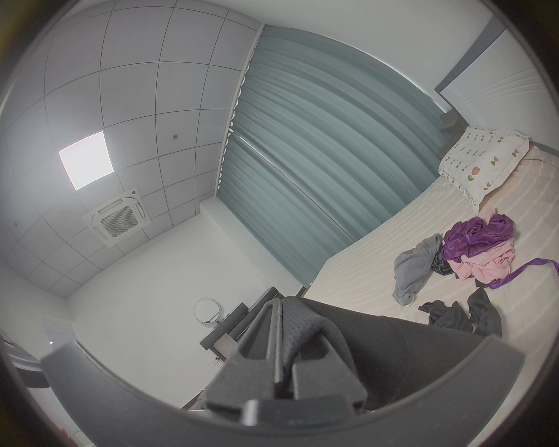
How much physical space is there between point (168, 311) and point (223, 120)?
3.38m

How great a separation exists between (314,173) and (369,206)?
2.432 feet

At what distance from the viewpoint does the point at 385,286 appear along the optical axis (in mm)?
615

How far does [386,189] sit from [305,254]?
5.269 ft

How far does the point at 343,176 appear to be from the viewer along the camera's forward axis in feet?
5.12

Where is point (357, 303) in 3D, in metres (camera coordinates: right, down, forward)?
(0.420, 0.427, 0.701)

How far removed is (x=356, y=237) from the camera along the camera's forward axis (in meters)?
1.80

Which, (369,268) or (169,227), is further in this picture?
(169,227)

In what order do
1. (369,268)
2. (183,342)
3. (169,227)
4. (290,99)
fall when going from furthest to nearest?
(169,227) > (183,342) > (290,99) > (369,268)

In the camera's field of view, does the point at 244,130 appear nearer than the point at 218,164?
Yes

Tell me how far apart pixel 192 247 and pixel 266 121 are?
2721 mm

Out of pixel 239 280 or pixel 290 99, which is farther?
pixel 239 280

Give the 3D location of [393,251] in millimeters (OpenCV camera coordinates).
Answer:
(698, 165, 779)

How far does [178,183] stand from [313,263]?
270.5cm

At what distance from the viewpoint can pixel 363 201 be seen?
1.54 meters

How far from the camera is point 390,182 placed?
1278 mm

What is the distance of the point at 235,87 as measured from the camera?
1.64m

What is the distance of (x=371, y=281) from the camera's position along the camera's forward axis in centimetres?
74.8

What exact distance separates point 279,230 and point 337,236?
3.341 ft

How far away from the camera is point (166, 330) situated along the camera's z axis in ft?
6.26

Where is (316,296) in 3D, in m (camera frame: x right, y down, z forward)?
(0.318, 0.627, 1.203)

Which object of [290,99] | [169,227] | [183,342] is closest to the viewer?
[290,99]

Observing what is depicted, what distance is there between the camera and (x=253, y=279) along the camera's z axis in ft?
9.86
